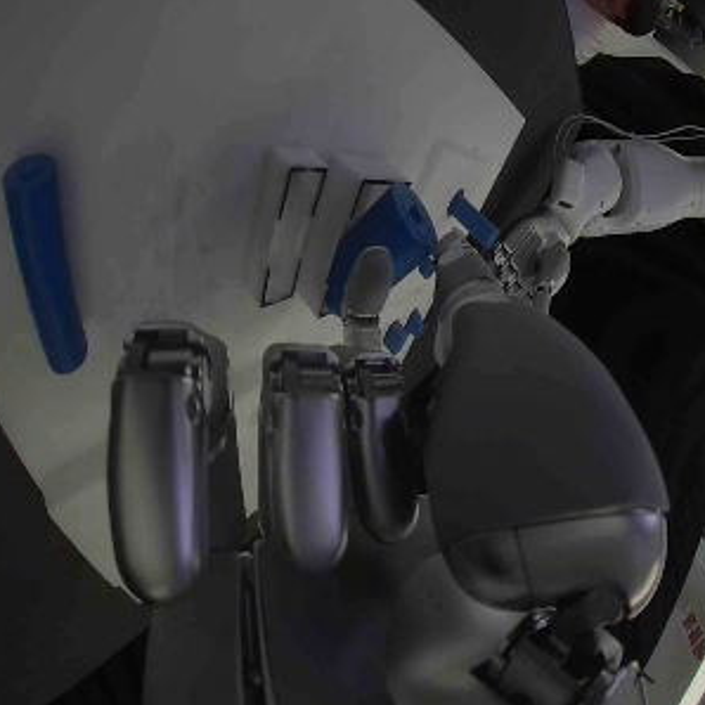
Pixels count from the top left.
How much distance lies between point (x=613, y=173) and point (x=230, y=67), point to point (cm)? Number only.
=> 46
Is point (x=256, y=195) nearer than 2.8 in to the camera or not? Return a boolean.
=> False
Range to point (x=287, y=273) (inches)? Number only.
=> 6
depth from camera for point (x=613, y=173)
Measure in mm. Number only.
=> 303
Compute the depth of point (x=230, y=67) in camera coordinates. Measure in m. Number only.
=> 0.08
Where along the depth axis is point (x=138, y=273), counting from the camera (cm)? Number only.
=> 10
